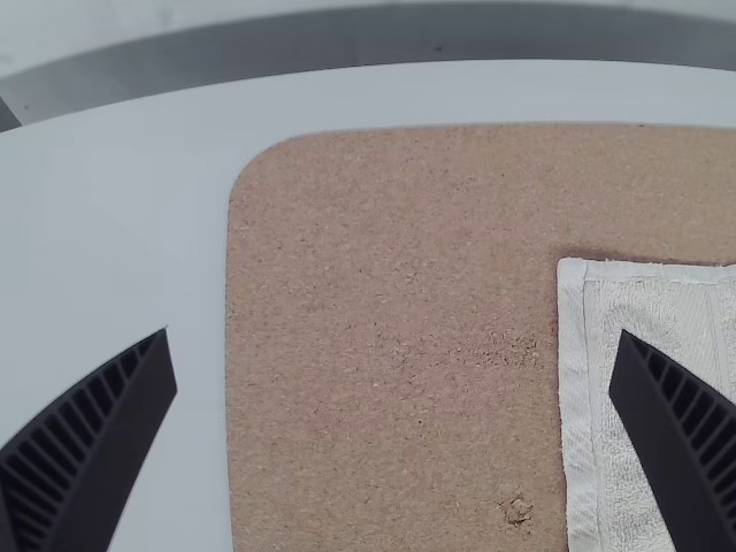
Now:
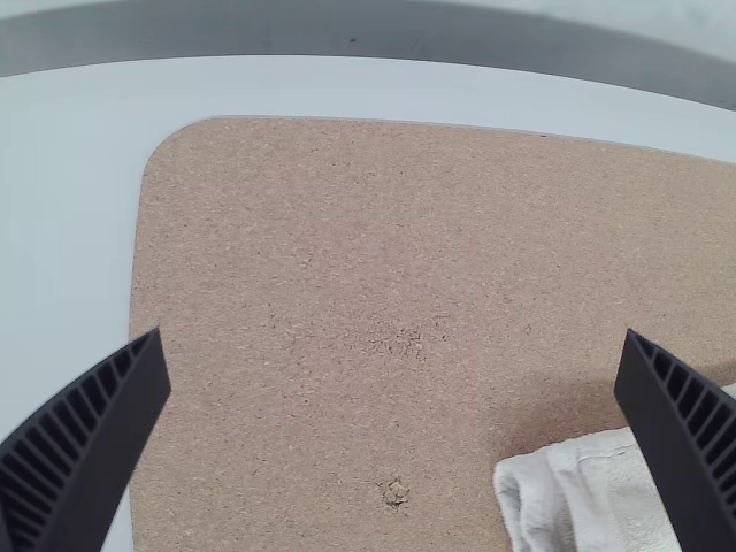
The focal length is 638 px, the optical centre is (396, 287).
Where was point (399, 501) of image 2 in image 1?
[522, 519]
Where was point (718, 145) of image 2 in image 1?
out of view
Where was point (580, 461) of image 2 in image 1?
hidden
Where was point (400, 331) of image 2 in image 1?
[515, 341]
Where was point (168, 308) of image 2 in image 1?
[266, 335]
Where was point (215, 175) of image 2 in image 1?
[307, 194]
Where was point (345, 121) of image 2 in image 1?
[438, 127]
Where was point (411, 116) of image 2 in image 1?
[505, 117]
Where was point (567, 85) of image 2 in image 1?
[657, 72]
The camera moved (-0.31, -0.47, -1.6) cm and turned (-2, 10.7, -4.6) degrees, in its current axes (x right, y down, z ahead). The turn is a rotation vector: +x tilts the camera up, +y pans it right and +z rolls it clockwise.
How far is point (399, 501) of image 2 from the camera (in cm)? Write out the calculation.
In image 1: (522, 519)
Lens distortion: too large to triangulate
Depth by eye ~ 27.0 cm
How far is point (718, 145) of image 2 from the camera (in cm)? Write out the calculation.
In image 1: out of view, so can't triangulate
Depth by eye ~ 38.8 cm
